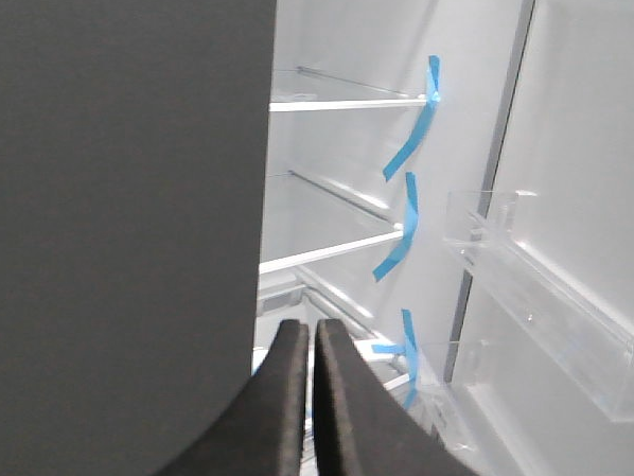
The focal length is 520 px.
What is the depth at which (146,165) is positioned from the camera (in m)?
0.375

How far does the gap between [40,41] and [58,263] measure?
149mm

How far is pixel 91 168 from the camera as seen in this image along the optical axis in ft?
1.147

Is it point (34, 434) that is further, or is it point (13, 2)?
point (34, 434)

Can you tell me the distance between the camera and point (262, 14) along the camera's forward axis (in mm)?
368

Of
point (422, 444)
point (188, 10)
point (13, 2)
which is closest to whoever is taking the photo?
point (422, 444)

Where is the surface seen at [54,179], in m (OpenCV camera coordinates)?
(-0.169, -0.038, 0.336)

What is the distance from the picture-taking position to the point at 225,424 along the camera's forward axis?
0.075 metres

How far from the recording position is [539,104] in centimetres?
56.7

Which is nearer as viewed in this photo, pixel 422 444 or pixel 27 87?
pixel 422 444

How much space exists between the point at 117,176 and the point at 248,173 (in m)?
0.107

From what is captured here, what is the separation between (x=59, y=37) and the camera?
300mm

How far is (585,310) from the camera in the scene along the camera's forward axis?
417 millimetres

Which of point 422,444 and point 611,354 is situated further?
point 611,354

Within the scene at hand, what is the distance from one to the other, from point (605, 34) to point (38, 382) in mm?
550

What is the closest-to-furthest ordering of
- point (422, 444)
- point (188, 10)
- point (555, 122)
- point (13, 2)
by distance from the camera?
point (422, 444)
point (13, 2)
point (188, 10)
point (555, 122)

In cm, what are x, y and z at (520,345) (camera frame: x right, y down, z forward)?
(24.9, 13.1, 65.7)

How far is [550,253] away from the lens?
520mm

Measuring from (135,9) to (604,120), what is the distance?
40.4 centimetres

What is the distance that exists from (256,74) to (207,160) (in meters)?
0.076

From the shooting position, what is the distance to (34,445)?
41.0 cm

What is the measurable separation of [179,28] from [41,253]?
0.177 metres

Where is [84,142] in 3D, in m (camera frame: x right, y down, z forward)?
(-0.152, -0.062, 0.339)
